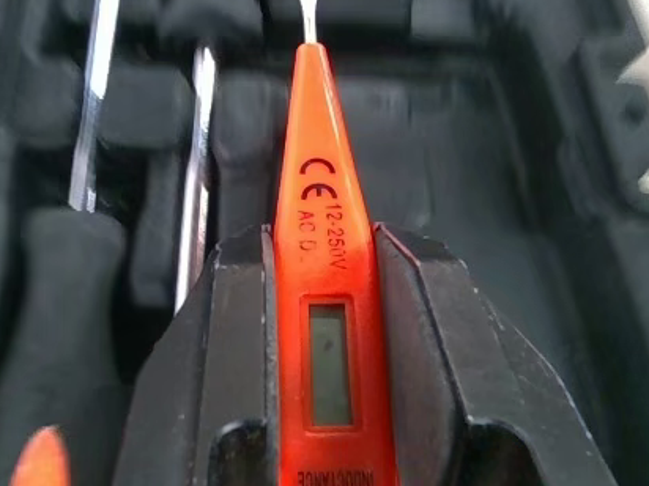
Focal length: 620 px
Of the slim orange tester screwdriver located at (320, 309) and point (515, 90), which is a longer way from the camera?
point (515, 90)
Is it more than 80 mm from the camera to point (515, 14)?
yes
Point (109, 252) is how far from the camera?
approximately 112 mm
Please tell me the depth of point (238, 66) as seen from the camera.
approximately 137 mm
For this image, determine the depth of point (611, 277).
approximately 127 mm
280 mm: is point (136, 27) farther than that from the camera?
no
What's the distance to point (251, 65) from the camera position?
approximately 138 mm
